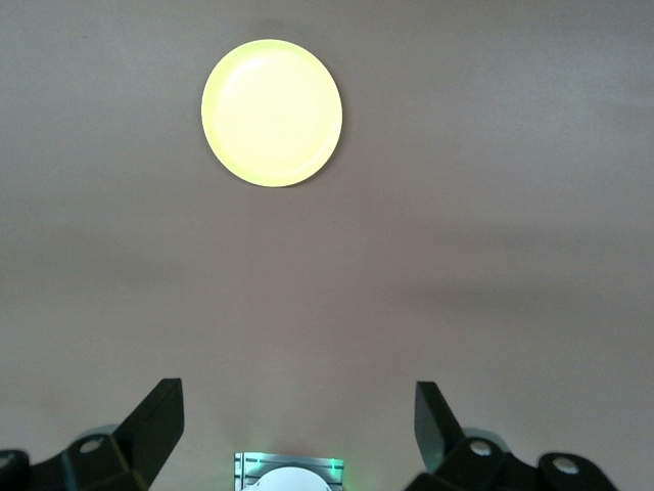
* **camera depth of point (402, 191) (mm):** 563
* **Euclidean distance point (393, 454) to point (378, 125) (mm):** 555
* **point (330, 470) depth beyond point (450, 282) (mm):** 106
